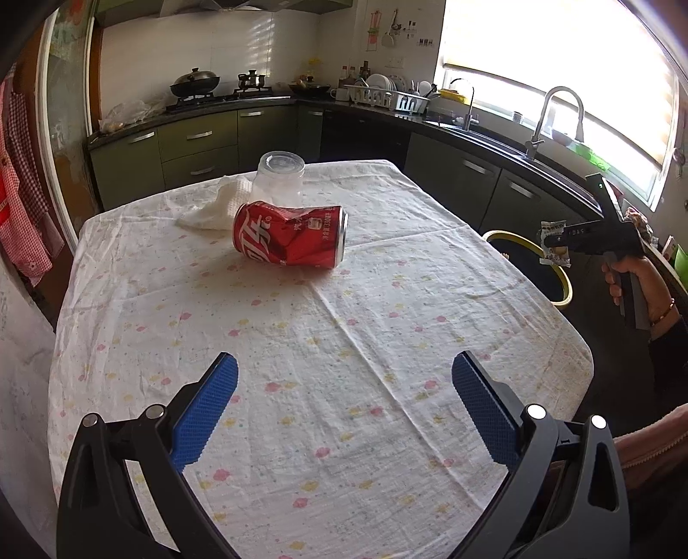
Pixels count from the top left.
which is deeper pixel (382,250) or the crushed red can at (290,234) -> Pixel (382,250), by depth.
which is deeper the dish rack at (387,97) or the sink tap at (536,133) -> The dish rack, by depth.
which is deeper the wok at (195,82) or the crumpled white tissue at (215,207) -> The wok, by depth.
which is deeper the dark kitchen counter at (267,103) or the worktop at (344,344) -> The dark kitchen counter, by depth.
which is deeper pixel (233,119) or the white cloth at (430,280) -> Pixel (233,119), by depth.
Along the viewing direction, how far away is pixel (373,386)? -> Roughly 18.7 centimeters from the viewpoint.
